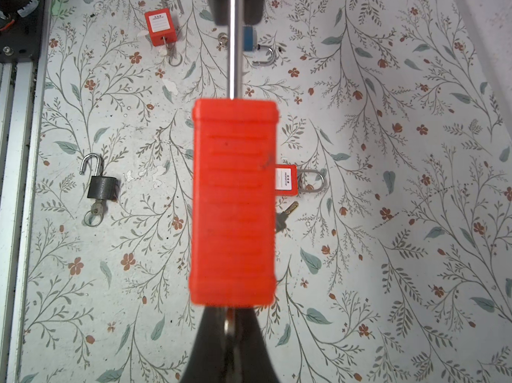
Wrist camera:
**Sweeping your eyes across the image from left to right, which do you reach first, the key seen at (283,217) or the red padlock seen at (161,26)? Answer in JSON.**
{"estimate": "the red padlock"}

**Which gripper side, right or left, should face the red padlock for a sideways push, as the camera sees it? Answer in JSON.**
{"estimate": "left"}

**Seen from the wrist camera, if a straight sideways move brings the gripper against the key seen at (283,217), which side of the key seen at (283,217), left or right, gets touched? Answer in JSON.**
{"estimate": "left"}

